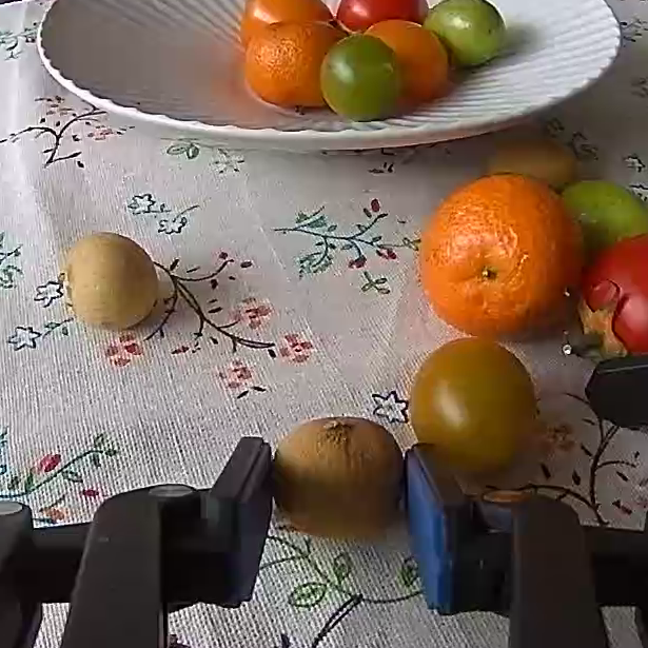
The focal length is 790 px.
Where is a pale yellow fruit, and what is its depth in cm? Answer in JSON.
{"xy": [110, 273], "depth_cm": 19.3}
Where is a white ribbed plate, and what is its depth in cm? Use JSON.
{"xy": [139, 35], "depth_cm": 28.6}
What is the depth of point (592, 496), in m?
0.166
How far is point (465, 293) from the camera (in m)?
0.187
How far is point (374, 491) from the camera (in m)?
0.142
